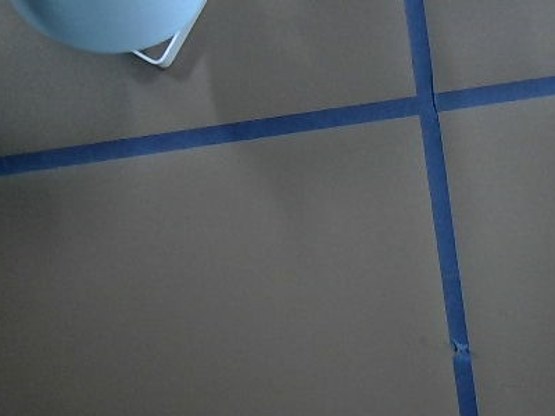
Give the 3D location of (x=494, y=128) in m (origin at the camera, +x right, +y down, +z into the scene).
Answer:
(0.114, -0.042, 0.332)

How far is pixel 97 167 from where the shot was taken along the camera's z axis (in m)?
0.349

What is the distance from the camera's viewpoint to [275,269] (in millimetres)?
345

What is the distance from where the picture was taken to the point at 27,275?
0.355 m

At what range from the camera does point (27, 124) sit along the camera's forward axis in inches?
13.81

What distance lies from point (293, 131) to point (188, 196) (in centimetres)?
6.5

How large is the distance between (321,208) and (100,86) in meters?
0.131

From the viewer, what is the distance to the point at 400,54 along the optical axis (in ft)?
1.094

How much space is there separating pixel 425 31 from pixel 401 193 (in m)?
0.085

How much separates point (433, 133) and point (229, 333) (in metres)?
0.152

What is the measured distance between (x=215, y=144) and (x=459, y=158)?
12.9 cm

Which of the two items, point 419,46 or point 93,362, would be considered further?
point 93,362

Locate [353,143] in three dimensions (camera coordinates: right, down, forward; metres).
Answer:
(0.040, -0.034, 0.338)

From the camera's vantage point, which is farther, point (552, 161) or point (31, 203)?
point (31, 203)

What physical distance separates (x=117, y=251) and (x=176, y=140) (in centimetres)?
6.7

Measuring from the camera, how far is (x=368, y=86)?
0.336 m

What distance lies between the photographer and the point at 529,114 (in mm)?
330

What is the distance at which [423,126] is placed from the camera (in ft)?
1.097

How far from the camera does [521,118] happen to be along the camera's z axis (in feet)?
1.083

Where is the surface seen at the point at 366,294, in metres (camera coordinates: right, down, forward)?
(0.048, 0.046, 0.342)
